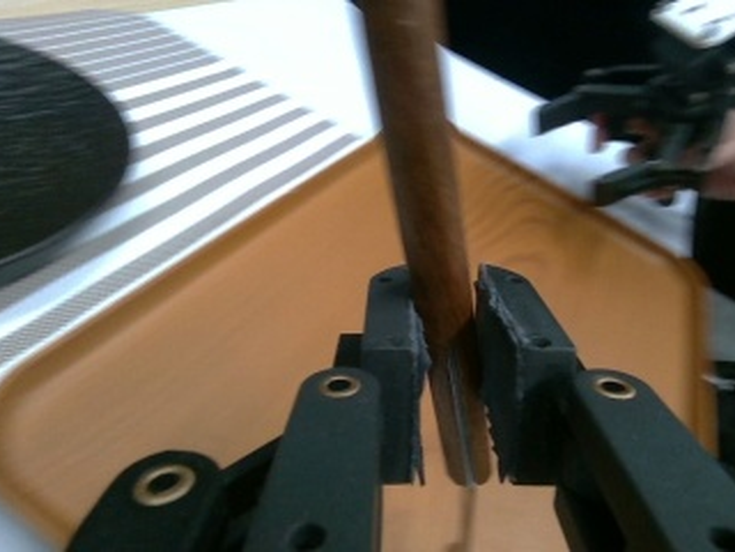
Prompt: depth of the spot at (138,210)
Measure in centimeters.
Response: The depth is 27 cm.

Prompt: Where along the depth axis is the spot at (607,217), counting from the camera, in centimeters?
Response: About 39 cm from the camera.

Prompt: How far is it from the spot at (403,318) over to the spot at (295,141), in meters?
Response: Roughly 0.30 m in a straight line.

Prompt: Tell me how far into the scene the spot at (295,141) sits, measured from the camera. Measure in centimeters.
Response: That's 36 cm.

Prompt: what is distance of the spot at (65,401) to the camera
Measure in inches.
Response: 7 in or so.

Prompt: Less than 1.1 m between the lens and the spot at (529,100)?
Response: yes

